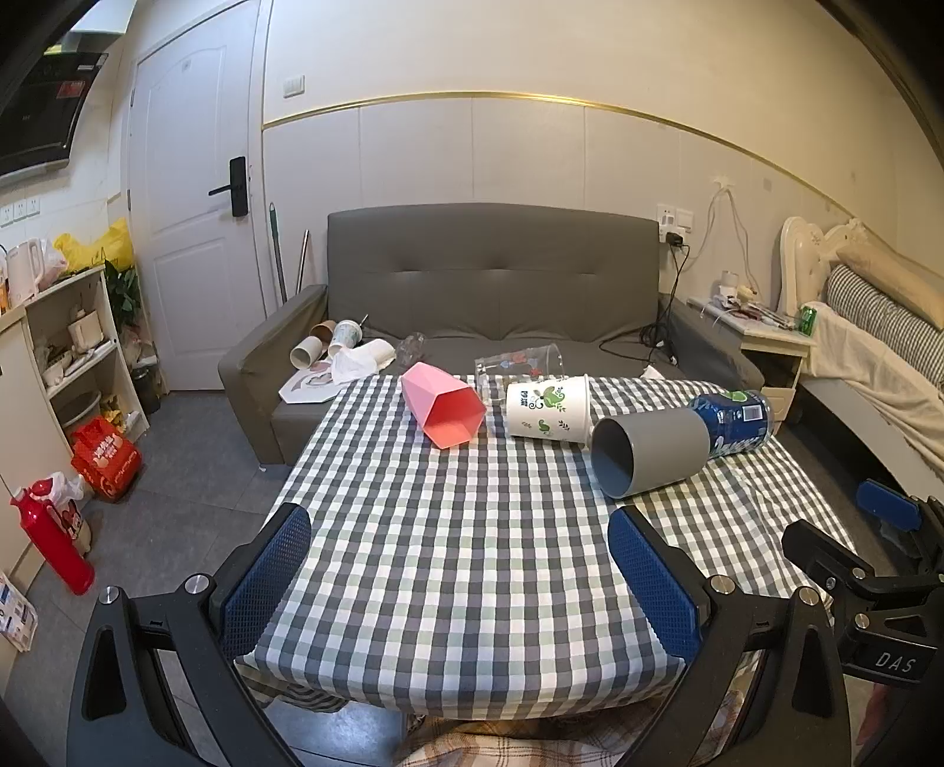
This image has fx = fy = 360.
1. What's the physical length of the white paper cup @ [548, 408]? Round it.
About 8cm, I think.
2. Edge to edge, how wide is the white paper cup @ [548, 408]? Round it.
Maybe 6cm.
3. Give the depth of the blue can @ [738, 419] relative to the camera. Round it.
Somewhere near 30cm.
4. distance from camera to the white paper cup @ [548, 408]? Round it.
Close to 34cm.
